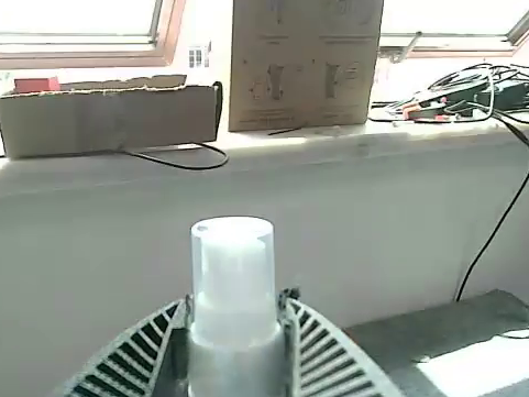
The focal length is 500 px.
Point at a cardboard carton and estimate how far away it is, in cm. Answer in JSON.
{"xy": [109, 112], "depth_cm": 40.8}
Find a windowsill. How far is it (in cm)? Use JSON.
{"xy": [323, 140], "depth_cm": 51.7}
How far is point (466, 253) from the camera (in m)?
0.709
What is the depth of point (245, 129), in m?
0.549
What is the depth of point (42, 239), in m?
0.467
